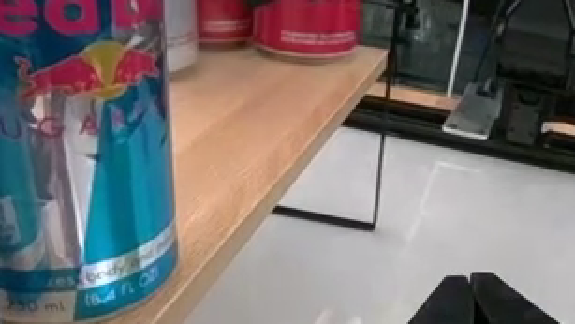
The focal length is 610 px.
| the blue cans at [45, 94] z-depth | 5 in |
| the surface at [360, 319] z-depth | 15 in |
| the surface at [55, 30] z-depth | 5 in |
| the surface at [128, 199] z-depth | 6 in |
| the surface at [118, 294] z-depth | 6 in |
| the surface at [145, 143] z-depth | 6 in |
